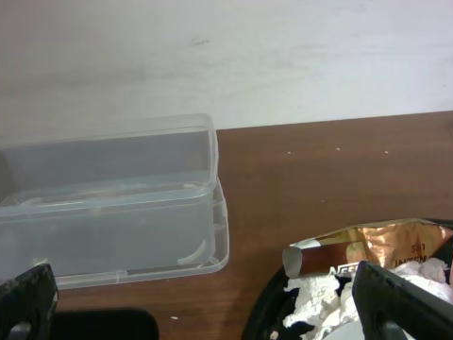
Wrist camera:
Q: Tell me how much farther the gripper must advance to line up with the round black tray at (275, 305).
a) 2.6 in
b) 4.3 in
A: b
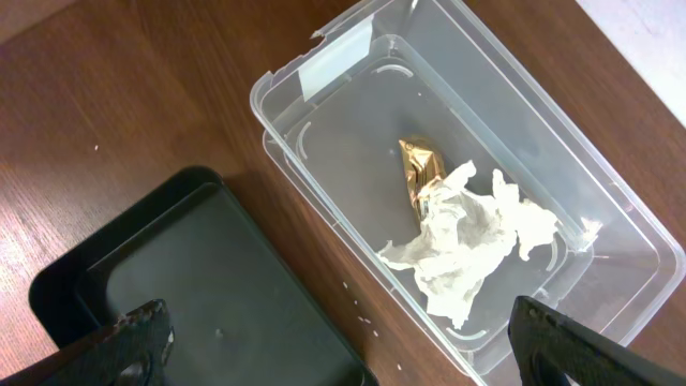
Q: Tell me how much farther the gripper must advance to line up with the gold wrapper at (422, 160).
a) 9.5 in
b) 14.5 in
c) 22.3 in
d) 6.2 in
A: a
